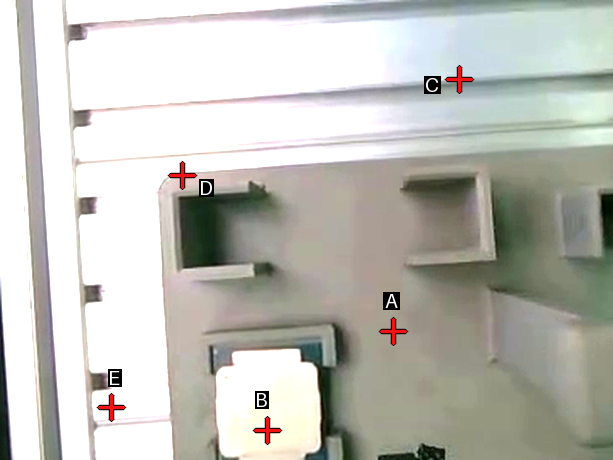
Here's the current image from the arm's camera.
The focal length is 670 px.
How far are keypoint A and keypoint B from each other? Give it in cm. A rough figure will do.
7cm
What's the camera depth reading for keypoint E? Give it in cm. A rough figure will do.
31cm
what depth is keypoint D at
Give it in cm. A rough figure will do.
31cm
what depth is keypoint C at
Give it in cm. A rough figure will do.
30cm
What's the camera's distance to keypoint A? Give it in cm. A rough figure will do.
29cm
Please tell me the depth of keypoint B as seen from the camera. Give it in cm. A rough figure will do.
28cm
